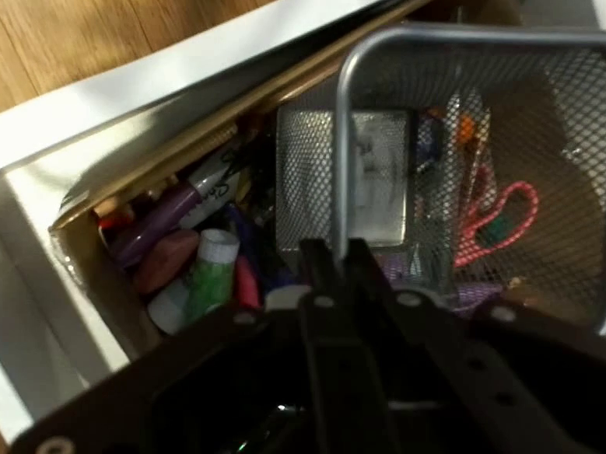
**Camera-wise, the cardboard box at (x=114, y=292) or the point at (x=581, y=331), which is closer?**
The point at (x=581, y=331).

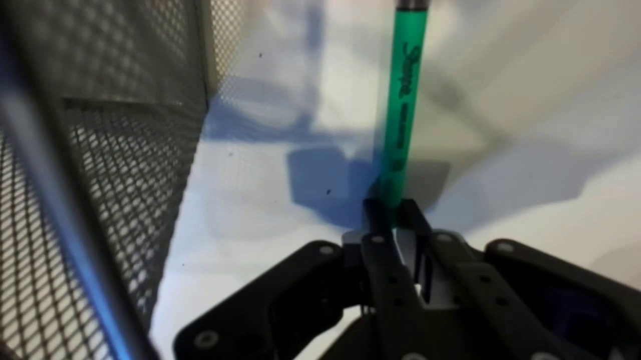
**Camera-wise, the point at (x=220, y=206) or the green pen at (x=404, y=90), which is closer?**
The green pen at (x=404, y=90).

